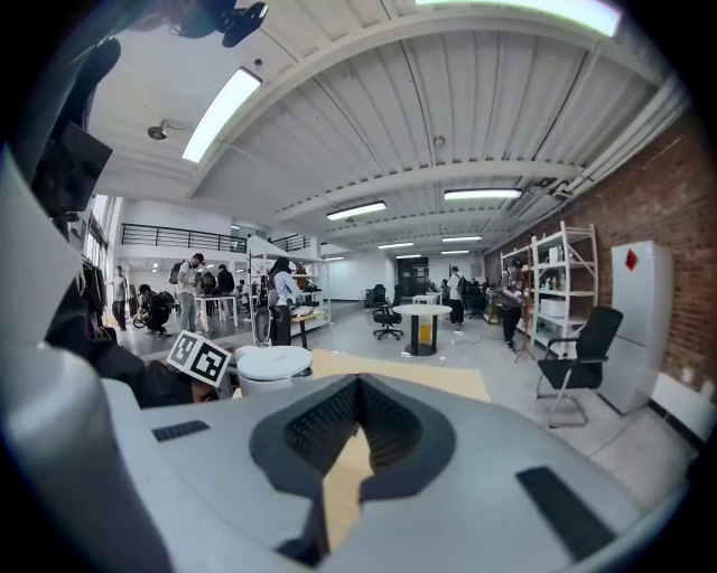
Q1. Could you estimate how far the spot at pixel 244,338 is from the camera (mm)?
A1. The range from the camera to the spot at pixel 244,338 is 3098mm.

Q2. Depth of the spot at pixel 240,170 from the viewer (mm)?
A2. The spot at pixel 240,170 is at a depth of 1833mm.

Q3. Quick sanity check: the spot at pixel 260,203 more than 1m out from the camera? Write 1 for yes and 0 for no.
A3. 1

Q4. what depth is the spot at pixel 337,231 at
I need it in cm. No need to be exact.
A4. Seen from the camera, the spot at pixel 337,231 lies at a depth of 486cm.

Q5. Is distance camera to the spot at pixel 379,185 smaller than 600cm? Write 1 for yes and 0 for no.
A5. 1

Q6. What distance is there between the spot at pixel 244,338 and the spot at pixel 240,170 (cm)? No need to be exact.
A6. The segment joining the spot at pixel 244,338 and the spot at pixel 240,170 has a length of 312cm.

